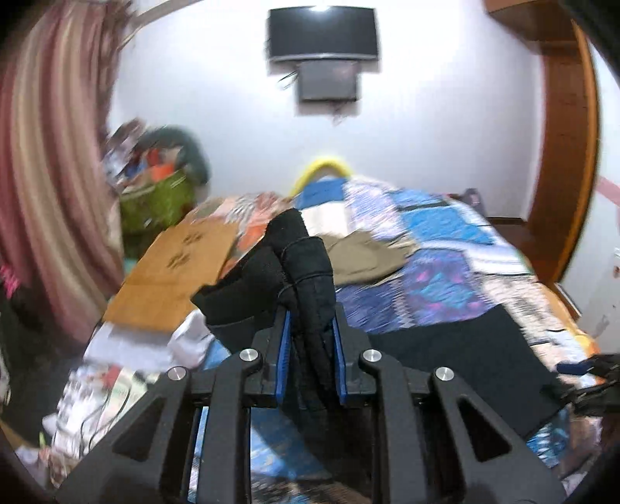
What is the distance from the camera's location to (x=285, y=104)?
54.12 inches

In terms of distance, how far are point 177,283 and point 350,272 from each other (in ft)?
1.487

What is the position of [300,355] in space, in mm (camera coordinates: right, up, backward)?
(-5, -47, -101)

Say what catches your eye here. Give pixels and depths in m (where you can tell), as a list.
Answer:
- striped curtain [47, 175]
- flat cardboard sheet [174, 268]: 0.627 m
- full green bag [159, 202]: 1.238 m
- black pants [306, 264]: 0.110 m

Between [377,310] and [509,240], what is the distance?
204.8 cm

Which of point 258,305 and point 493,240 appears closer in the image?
point 258,305

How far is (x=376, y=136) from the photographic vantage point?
1492 millimetres

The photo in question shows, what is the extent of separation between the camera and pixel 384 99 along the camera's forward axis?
1.342 metres

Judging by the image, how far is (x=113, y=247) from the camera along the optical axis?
1140mm

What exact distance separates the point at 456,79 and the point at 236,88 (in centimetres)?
162.0

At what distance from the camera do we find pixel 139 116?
1296 millimetres

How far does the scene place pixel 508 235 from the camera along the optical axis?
165.3cm

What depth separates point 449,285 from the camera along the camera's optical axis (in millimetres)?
426

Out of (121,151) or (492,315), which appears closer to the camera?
(492,315)

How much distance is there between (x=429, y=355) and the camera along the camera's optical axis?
9.96 inches

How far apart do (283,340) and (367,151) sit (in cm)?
168.7

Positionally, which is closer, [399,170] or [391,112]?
[391,112]

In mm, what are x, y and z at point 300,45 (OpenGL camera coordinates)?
(-70, 1298, -1093)
